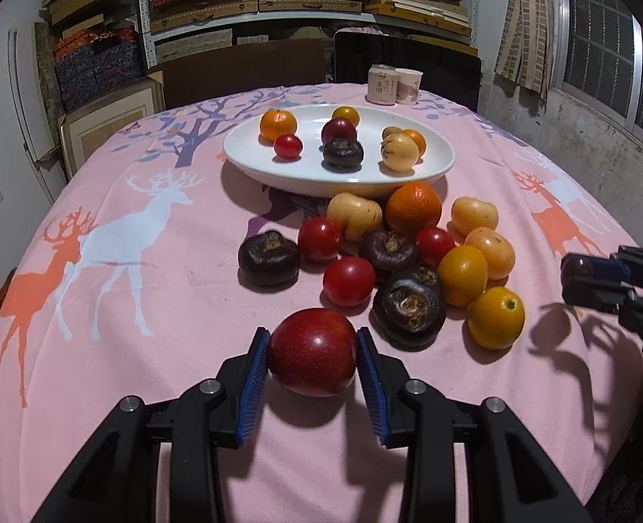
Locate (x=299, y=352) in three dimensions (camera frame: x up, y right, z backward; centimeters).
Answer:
(-3.4, -0.8, -9.7)

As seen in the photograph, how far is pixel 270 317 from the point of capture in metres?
0.159

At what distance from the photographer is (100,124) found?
903mm

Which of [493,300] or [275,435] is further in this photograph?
[493,300]

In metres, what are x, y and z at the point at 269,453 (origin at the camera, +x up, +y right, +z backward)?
(-0.087, -0.023, -0.100)

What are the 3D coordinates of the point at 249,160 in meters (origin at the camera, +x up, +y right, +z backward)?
(0.110, -0.077, -0.276)

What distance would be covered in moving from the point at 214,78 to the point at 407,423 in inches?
57.37

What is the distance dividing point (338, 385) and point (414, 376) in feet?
0.183

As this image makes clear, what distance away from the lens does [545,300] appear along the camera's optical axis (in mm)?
161

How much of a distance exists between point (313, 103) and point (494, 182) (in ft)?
1.240

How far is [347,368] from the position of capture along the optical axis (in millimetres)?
99

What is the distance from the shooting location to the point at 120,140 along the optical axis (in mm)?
415

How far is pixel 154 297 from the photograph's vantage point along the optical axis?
6.32 inches

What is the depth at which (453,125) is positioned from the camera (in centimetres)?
43.7

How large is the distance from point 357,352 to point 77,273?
0.243 metres

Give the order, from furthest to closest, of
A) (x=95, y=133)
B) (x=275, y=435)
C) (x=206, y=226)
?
(x=95, y=133) > (x=206, y=226) > (x=275, y=435)

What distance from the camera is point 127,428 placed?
50 mm

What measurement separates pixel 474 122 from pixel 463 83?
134.6cm

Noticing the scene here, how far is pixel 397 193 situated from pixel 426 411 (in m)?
0.160

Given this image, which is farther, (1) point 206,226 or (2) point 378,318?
(1) point 206,226

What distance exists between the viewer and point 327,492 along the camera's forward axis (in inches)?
3.42

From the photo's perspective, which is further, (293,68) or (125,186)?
(293,68)

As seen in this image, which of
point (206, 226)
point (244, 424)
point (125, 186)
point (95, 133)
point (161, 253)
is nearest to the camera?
point (244, 424)
